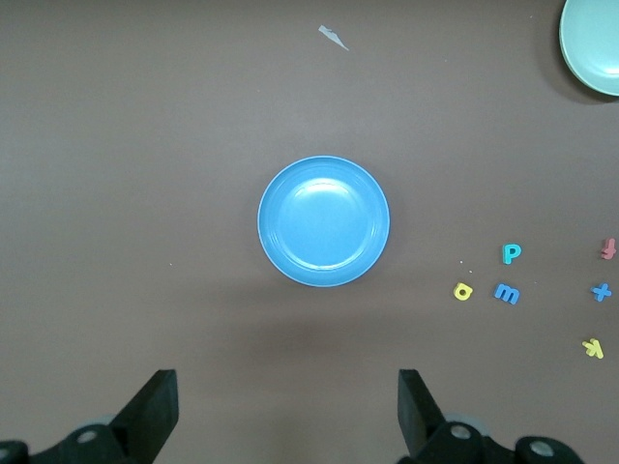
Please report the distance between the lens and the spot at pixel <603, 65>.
approximately 0.552 m
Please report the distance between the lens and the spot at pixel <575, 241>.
approximately 0.587 m
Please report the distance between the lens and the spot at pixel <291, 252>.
approximately 0.583 m
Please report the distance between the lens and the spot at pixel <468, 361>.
approximately 0.610 m
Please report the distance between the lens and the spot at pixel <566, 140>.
approximately 0.571 m
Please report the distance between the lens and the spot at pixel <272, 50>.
approximately 0.559 m
